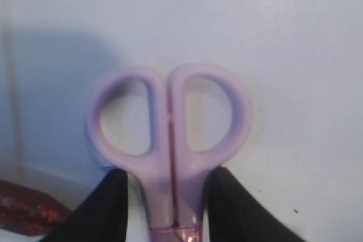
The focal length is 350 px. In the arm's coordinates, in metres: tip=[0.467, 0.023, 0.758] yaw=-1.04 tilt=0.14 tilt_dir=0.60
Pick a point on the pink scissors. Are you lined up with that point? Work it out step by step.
Pink scissors: pixel (168, 133)
Going straight down, the gripper lands at: (167, 192)
Gap right in the picture ≈ 0.001 m
Gap up in the picture ≈ 0.023 m
Picture right, in the arm's axes = (cos(yaw), sin(yaw)) = (cos(-1.04), sin(-1.04)) = (0.506, -0.862)
Picture up, in the arm's axes = (-sin(yaw), cos(yaw)) = (0.862, 0.506)
Move = gap right × picture right + gap up × picture up = 0.001 × (0.506, -0.862) + 0.023 × (0.862, 0.506) = (0.020, 0.011) m
Goal = tip + move = (0.467, 0.023) + (0.020, 0.011) = (0.487, 0.034) m
Length of the move = √(0.020² + 0.011²) = 0.023 m
Lined up (within 0.02 m)? 0.023 ≥ 0.02, so no
